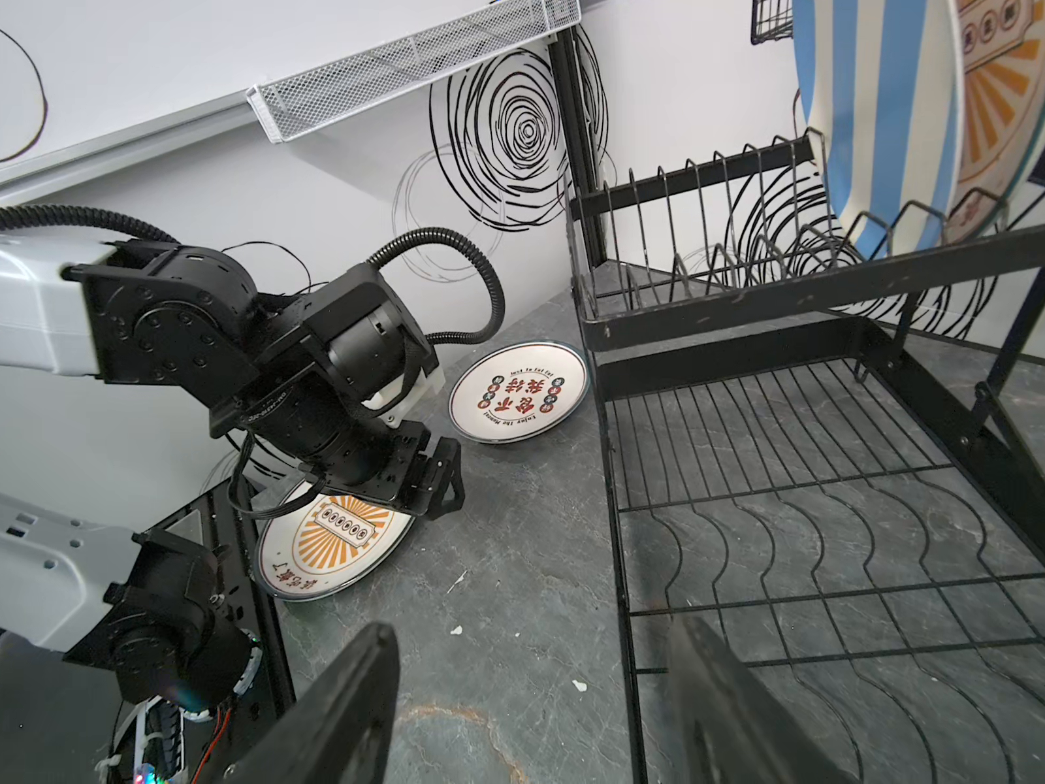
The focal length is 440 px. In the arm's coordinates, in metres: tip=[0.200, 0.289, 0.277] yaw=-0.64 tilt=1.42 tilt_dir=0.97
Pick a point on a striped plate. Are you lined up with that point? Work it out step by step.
Striped plate: at (879, 61)
Spot straight below the gripper: below the image
Offset right in the image ≈ 0.218 m
Offset up in the image ≈ 0.252 m
Image right, in the arm's axes = (cos(yaw), sin(yaw)) = (cos(-0.64), sin(-0.64)) = (0.802, -0.597)
Image up, in the arm's axes = (-sin(yaw), cos(yaw)) = (0.597, 0.802)
Move = offset right × image right + offset up × image up = 0.218 × (0.802, -0.597) + 0.252 × (0.597, 0.802) = (0.325, 0.072) m
Target = tip + move = (0.200, 0.289) + (0.325, 0.072) = (0.525, 0.361) m
Length of the move = √(0.325² + 0.072²) = 0.333 m
Lined up (within 0.02 m)? 0.333 ≥ 0.02, so no
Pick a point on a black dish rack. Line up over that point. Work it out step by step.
Black dish rack: at (840, 513)
Spot straight below the gripper: below the image
Offset right in the image ≈ 0.188 m
Offset up in the image ≈ 0.179 m
Image right, in the arm's axes = (cos(yaw), sin(yaw)) = (cos(-0.64), sin(-0.64)) = (0.802, -0.597)
Image up, in the arm's axes = (-sin(yaw), cos(yaw)) = (0.597, 0.802)
Move = offset right × image right + offset up × image up = 0.188 × (0.802, -0.597) + 0.179 × (0.597, 0.802) = (0.258, 0.031) m
Target = tip + move = (0.200, 0.289) + (0.258, 0.031) = (0.458, 0.320) m
Length of the move = √(0.258² + 0.031²) = 0.260 m
Lined up before the move (within 0.02 m)? 0.260 ≥ 0.02, so no
